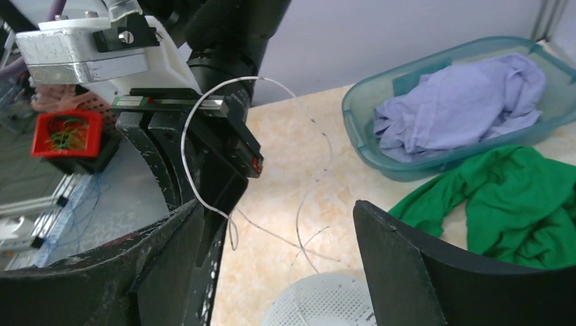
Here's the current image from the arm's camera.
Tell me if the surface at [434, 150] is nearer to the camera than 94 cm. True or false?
true
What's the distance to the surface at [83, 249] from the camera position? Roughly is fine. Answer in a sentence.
The z-distance from the camera to the surface at [83, 249] is 68 cm.
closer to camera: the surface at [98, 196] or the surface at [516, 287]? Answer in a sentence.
Looking at the surface at [98, 196] and the surface at [516, 287], the camera sits closer to the surface at [516, 287].
